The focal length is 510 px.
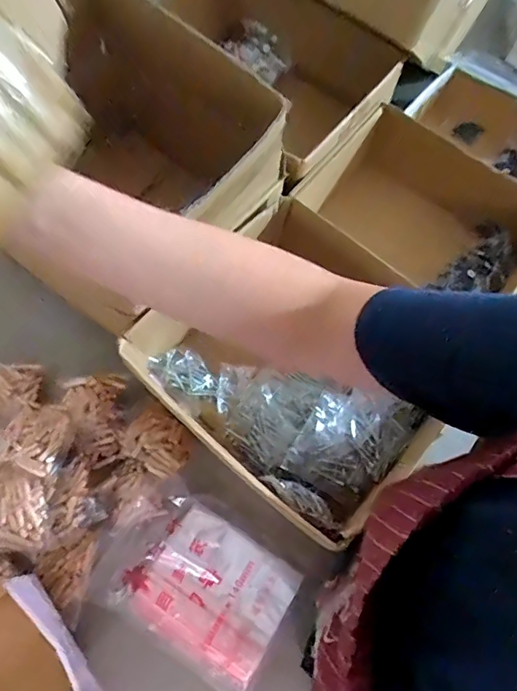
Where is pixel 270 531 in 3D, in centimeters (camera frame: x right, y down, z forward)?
(1.3, 20.5, 55.9)

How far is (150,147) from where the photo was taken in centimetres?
73.2

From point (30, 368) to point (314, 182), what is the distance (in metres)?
0.607

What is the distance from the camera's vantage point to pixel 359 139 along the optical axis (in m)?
0.763

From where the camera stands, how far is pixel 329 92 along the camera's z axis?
88.5cm

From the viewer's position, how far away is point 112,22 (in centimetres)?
58.3

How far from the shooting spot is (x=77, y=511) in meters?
0.524

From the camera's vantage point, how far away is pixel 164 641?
1.689ft

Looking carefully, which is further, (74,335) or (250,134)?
(74,335)

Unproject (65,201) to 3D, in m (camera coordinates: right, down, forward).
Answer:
(-0.119, -0.089, 0.312)

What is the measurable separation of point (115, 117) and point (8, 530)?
1.793 feet

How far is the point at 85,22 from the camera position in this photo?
0.618m

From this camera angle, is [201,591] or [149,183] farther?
[149,183]

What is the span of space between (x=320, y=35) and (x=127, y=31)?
327mm

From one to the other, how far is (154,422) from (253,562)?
186mm

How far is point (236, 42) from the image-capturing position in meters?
0.803

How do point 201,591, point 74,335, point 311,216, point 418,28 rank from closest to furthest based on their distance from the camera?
point 201,591 → point 311,216 → point 418,28 → point 74,335

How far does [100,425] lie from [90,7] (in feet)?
1.617

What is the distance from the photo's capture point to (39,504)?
506 millimetres

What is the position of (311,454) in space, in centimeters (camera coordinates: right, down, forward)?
(5.6, 11.6, 53.5)

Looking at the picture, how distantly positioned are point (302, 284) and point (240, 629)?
1.222ft

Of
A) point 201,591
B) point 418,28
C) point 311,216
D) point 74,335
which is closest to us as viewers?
point 201,591

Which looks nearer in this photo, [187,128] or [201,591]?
[201,591]
